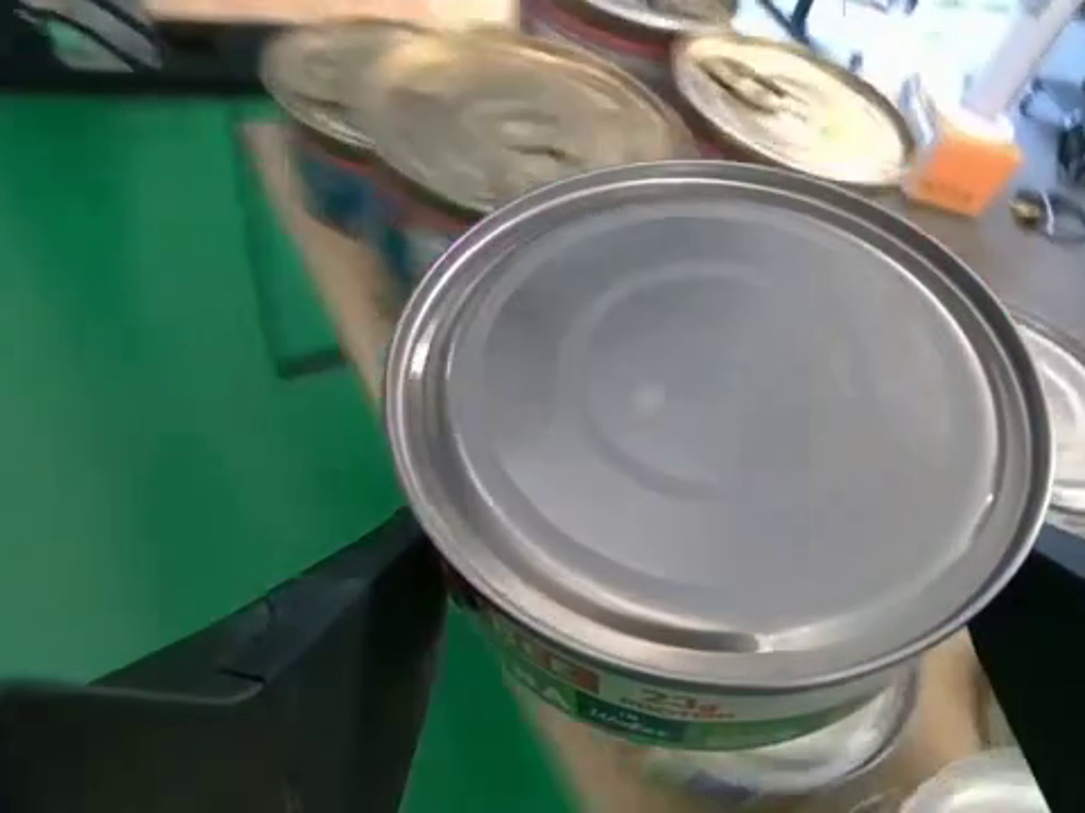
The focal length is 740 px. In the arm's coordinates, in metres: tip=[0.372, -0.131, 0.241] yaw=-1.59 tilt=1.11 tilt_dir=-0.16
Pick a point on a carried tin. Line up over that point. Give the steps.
Carried tin: pixel (715, 403)
Going straight down, the gripper lands at: (711, 533)
Offset right in the picture ≈ -0.009 m
Offset up in the picture ≈ 0.001 m
Picture right, in the arm's axes = (cos(yaw), sin(yaw)) = (cos(-1.59), sin(-1.59)) = (-0.019, -1.000)
Picture up, in the arm's axes = (-sin(yaw), cos(yaw)) = (1.000, -0.019)
Move = offset right × picture right + offset up × picture up = -0.009 × (-0.019, -1.000) + 0.001 × (1.000, -0.019) = (0.001, 0.009) m
Goal = tip + move = (0.372, -0.131) + (0.001, 0.009) = (0.373, -0.122) m
Length of the move = √(0.001² + 0.009²) = 0.009 m
Lined up before moving (within 0.02 m)? 0.009 < 0.02, so yes
